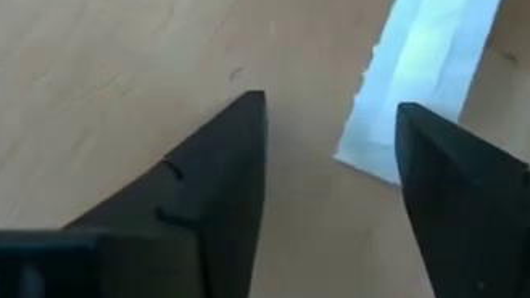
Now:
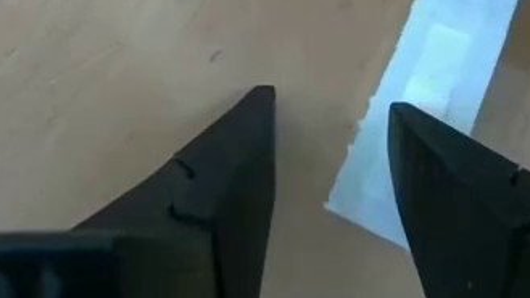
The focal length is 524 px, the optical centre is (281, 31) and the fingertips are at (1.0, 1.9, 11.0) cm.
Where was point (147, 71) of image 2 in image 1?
[170, 90]
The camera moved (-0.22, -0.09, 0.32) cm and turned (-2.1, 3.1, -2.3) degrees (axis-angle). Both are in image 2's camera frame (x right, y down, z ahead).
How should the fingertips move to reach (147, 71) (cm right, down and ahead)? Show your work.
In image 1: (170, 90)
Lens distortion: small
With the camera's turn undone = (170, 90) rotated by (2.1, -3.1, 2.3) degrees = (139, 66)
Parallax in x = 139 - 147 = -8 px, too small to triangulate
Depth by eye: about 9.2 cm
Right of the camera = (x - centre x) * depth / focal length = (147 - 281) * 9.2 / 524 = -2.4 cm
Down from the camera = (y - centre y) * depth / focal length = (71 - 31) * 9.2 / 524 = 0.7 cm
Offset = (right, down, depth) - fingertips = (-2.4, 0.7, 9.2) - (1.0, 1.9, 11.0) = (-3.4, -1.2, -1.8) cm
Between the fingers? maybe
